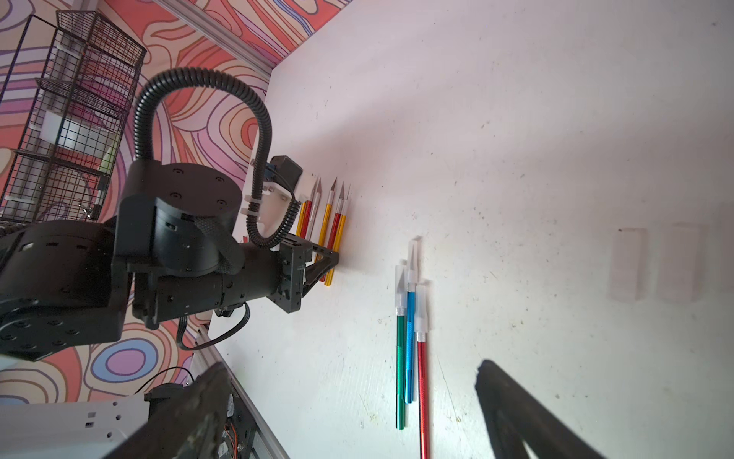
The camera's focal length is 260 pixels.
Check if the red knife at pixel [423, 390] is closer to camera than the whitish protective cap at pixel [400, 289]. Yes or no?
yes
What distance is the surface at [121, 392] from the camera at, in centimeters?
It's about 60.6 centimeters away.
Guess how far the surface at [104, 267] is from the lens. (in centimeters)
The surface at [104, 267] sits about 19.3 centimeters away.
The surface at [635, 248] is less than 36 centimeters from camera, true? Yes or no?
yes
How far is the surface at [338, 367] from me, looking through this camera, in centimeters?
I'd estimate 31.5 centimeters.
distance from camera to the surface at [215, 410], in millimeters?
The surface at [215, 410] sits about 80 millimeters away.
